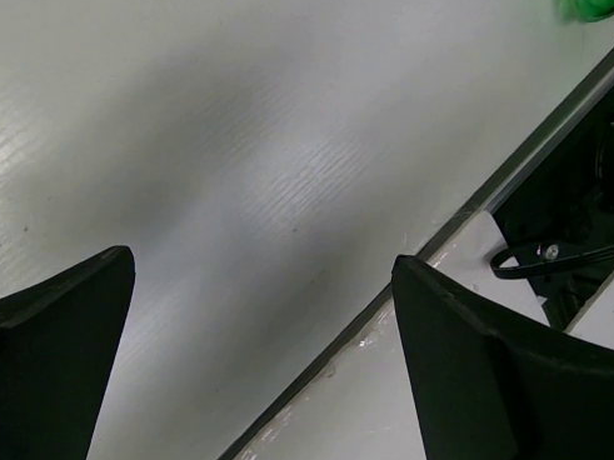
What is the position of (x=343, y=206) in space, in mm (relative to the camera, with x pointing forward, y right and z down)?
(251, 18, -12)

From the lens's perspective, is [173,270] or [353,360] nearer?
[173,270]

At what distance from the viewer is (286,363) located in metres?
0.250

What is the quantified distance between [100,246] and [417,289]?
0.138 m

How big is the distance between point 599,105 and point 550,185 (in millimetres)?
65

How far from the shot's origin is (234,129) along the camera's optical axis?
220 mm

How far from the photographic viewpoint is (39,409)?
0.303 ft

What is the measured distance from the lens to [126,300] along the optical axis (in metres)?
0.144

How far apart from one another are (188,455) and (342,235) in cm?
12.9

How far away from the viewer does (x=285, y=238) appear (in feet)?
0.785

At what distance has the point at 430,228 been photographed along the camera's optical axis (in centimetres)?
27.8

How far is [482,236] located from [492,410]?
21.6cm

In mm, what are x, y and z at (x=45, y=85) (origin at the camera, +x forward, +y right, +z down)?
(183, -102, -56)

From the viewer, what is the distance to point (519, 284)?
0.304m

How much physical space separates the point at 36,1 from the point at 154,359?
0.510 feet

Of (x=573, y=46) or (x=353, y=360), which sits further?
(x=573, y=46)

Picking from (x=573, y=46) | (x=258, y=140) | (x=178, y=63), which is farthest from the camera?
(x=573, y=46)

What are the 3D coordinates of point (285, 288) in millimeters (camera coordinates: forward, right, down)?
(243, -11, 28)

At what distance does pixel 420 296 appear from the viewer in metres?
0.122

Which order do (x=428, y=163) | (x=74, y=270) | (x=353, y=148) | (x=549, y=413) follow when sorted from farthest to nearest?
(x=428, y=163)
(x=353, y=148)
(x=74, y=270)
(x=549, y=413)

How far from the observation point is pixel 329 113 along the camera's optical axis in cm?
24.0

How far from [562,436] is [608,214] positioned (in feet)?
1.012

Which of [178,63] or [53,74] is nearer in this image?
[53,74]
